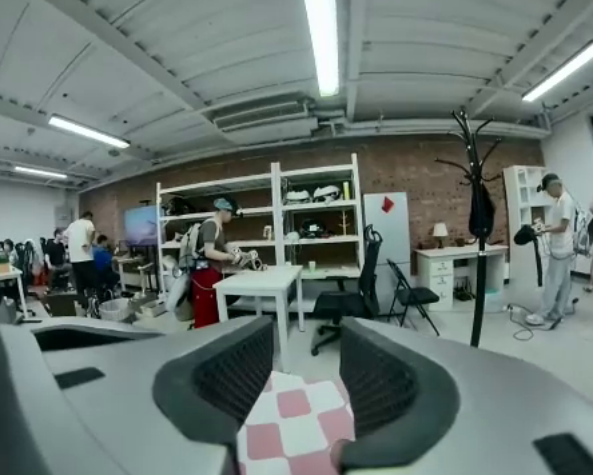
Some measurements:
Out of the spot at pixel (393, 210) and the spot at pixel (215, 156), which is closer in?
the spot at pixel (393, 210)
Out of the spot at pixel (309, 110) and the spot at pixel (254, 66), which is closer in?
the spot at pixel (254, 66)
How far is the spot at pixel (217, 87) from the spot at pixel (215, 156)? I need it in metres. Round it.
approximately 1.5 m
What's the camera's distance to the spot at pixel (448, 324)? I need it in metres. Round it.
approximately 1.8 m
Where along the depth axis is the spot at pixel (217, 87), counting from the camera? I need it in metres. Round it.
approximately 2.0 m
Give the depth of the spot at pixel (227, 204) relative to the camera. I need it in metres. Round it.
approximately 2.0 m
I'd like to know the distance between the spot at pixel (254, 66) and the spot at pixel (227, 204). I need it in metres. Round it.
approximately 1.5 m
